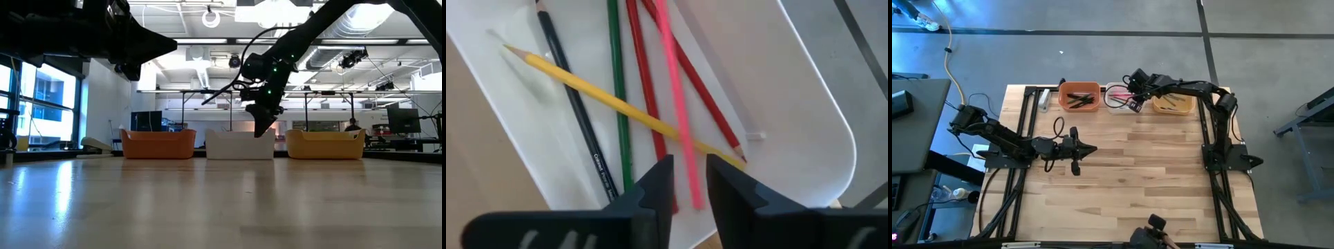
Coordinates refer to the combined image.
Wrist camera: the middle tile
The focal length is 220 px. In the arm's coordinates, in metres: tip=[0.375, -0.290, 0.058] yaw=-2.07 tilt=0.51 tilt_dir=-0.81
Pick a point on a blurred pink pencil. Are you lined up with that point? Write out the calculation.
Blurred pink pencil: at (677, 104)
Going straight down, the gripper lands at: (671, 160)
Gap right in the picture ≈ 0.004 m
Gap up in the picture ≈ 0.041 m
Picture right, in the arm's axes = (cos(yaw), sin(yaw)) = (cos(-2.07), sin(-2.07)) = (-0.479, -0.878)
Picture up, in the arm's axes = (-sin(yaw), cos(yaw)) = (0.878, -0.479)
Move = gap right · picture right + gap up · picture up = 0.004 · (-0.479, -0.878) + 0.041 · (0.878, -0.479) = (0.034, -0.023) m
Goal = tip + move = (0.375, -0.290) + (0.034, -0.023) = (0.409, -0.313) m
Length of the move = √(0.034² + (-0.023)²) = 0.041 m
Lined up (within 0.02 m)? 0.041 ≥ 0.02, so no
